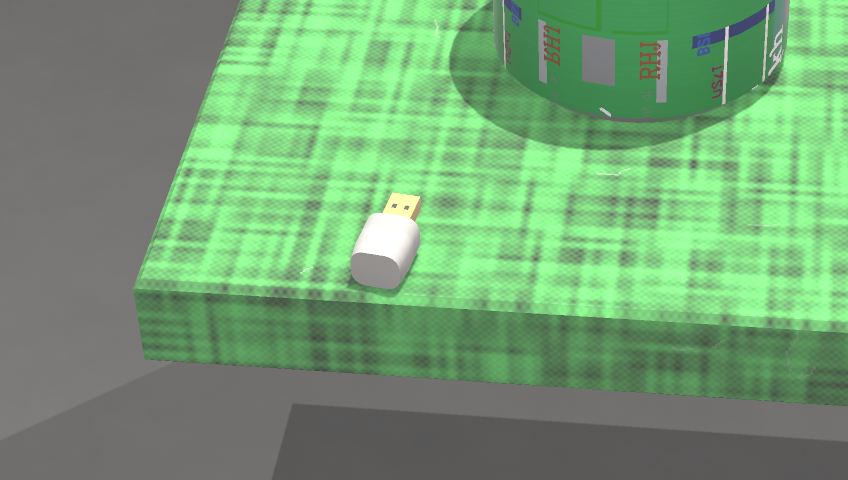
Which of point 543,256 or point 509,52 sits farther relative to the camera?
point 509,52

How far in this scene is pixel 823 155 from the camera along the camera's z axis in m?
0.66

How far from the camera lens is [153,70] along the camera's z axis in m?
1.83

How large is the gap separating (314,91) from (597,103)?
0.287 ft

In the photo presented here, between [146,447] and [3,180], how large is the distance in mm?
319

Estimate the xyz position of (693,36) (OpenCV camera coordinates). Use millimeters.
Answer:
(76, -57, 651)

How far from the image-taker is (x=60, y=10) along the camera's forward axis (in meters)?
1.90

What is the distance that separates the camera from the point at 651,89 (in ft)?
2.17

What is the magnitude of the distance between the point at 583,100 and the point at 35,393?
939 millimetres

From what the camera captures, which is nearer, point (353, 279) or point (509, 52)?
point (353, 279)

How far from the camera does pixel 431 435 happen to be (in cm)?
149.7

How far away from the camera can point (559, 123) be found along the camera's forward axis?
2.222 ft

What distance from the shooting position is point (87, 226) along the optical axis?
1.68 metres

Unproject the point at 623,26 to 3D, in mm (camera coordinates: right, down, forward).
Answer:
(56, -60, 648)

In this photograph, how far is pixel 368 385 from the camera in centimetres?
153.7

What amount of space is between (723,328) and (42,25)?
1.35 meters

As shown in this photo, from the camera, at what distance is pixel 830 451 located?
1.47 meters

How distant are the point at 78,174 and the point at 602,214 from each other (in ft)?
3.71

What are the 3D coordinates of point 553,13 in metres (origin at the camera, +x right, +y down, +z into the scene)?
(0.037, -0.064, 0.656)

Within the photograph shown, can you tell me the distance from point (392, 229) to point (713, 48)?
0.11 meters
